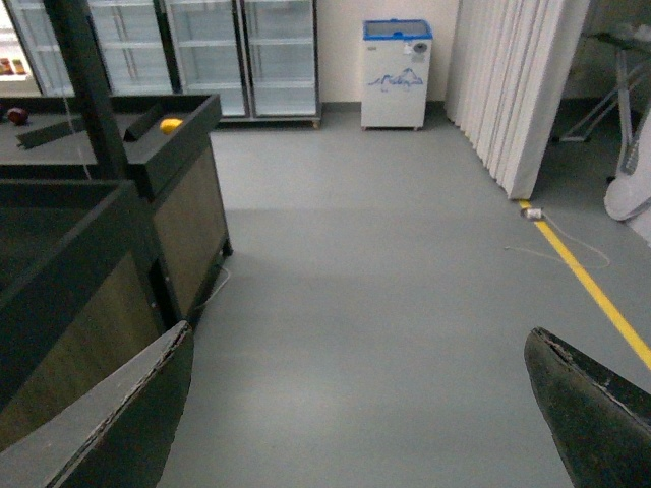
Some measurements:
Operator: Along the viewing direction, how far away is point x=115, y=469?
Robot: Approximately 6.9 cm.
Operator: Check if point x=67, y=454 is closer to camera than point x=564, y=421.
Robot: yes
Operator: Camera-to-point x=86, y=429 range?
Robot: Point x=86, y=429 sits about 6.5 cm away.
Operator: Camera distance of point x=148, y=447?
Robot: About 7.9 cm.
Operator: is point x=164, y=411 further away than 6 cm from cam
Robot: yes
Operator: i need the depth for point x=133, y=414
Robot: Looks like 7.3 cm.
